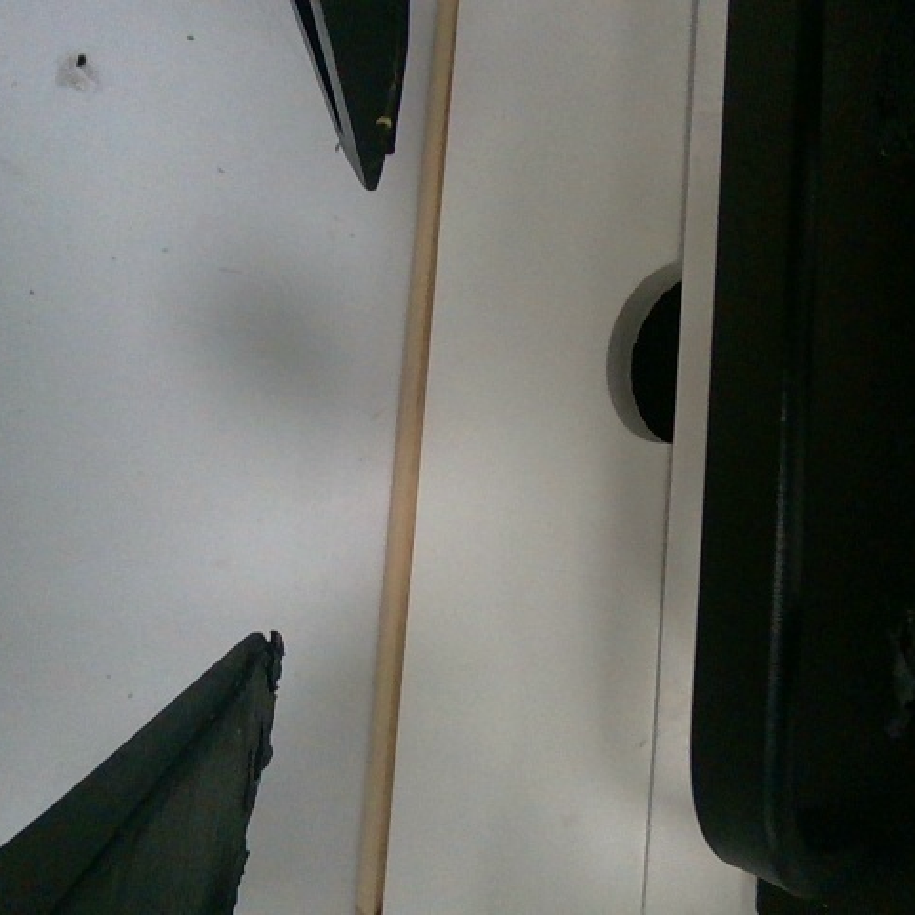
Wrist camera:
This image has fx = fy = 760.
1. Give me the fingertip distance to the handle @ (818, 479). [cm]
About 4 centimetres straight-line.
